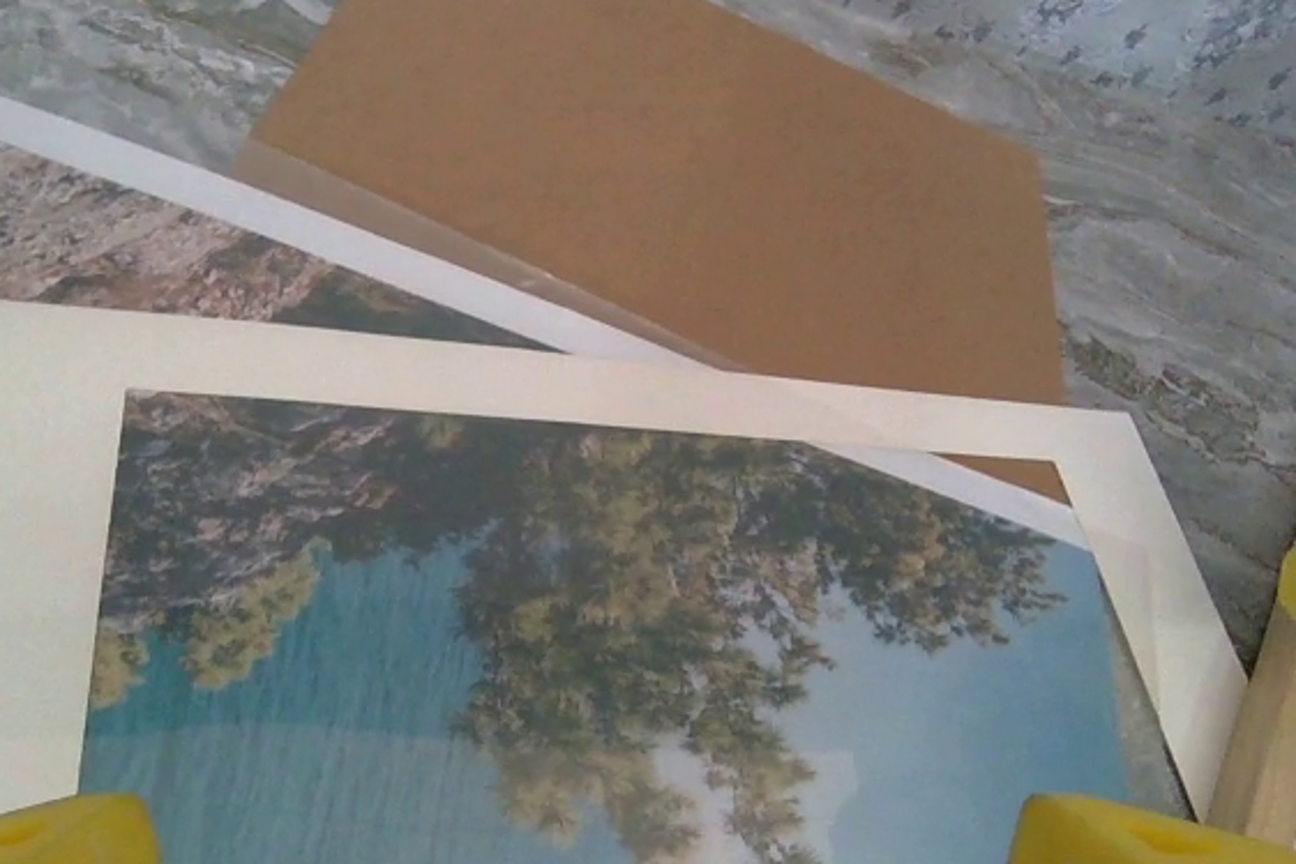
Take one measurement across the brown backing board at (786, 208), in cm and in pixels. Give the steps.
Physical size ≈ 30.6 cm
Endpoints: (325, 28), (1055, 314)
Size in the image = √((1055 - 325)² + (314 - 28)²) = 784 px
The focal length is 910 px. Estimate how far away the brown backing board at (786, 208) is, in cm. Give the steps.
Depth = focal length · physical size / size in the image = 910 · 30.6 / 784 = 35.5 cm
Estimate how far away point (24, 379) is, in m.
0.221
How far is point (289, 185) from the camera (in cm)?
27.7
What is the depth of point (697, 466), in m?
0.274
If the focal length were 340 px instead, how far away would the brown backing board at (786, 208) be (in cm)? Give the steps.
Depth = focal length · physical size / size in the image = 340 · 30.6 / 784 = 13.3 cm
